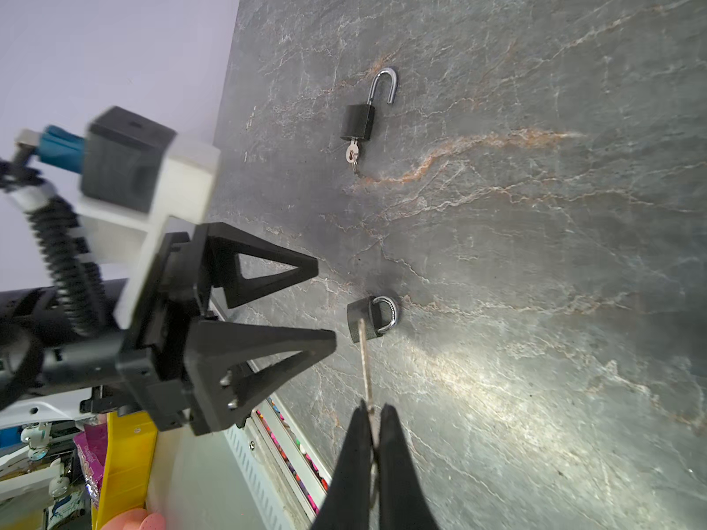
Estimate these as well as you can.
Question: Roughly how far is point (x=193, y=385) from point (x=430, y=29) in the actual scene, in m? Number only.
Answer: 0.281

Question: From this vantage point, how far off is point (x=311, y=414), in m? Number only.
Answer: 0.311

Question: Give me the depth of point (x=430, y=29). Use m. Number only.
Answer: 0.226

Question: So how far away from us is point (x=537, y=307) in this picture, in m? Number only.
Answer: 0.164

Question: Report the depth value at point (x=193, y=385). Use m. Number only.
Answer: 0.161

Question: what's the real distance point (x=299, y=208) to point (x=330, y=83)
Use m. Number only.
Answer: 0.132

Question: Please determine whether point (x=150, y=458) is closer to the camera than point (x=299, y=208).
Answer: No.

